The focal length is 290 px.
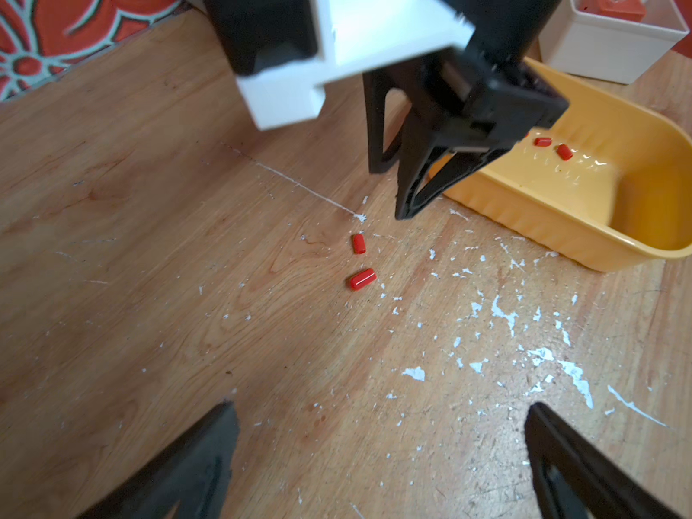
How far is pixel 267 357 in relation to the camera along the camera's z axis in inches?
9.36

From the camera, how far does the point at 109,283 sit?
0.860 feet

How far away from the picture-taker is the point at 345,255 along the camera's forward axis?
270 mm

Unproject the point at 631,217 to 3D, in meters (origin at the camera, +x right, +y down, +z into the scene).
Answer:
(0.307, -0.042, 0.280)

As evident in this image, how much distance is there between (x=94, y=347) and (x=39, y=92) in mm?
286

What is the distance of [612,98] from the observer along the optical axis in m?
0.26

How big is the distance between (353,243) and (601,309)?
0.782ft

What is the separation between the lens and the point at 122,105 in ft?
1.11

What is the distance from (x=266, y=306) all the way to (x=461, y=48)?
215 millimetres

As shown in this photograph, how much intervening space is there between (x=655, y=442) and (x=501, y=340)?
0.14 meters

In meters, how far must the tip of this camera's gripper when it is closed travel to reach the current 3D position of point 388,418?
0.14

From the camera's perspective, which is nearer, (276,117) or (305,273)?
(276,117)

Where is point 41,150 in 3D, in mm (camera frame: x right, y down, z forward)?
(-294, -100, 315)

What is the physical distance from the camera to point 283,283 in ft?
0.85

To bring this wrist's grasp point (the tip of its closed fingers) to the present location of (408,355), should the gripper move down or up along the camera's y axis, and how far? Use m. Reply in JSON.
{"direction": "down", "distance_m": 0.026}

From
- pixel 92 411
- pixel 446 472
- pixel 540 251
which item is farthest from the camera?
pixel 540 251

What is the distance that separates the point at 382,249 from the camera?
0.892 ft

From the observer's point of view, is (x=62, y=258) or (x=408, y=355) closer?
(x=408, y=355)

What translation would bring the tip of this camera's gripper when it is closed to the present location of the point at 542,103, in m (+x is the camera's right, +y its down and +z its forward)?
(0.082, -0.117, 0.029)

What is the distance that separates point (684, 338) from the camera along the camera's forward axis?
238 mm

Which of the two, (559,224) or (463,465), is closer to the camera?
(463,465)

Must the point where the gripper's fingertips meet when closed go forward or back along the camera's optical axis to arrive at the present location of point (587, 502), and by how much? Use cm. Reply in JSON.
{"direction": "back", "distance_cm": 3.4}

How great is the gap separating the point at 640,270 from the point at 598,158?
13.0 cm

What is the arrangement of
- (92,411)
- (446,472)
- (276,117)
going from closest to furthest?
(276,117) < (446,472) < (92,411)

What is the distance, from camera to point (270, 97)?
0.11 m

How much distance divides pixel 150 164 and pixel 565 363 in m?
0.42

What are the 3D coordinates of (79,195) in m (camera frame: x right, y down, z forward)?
(-0.244, -0.056, 0.295)
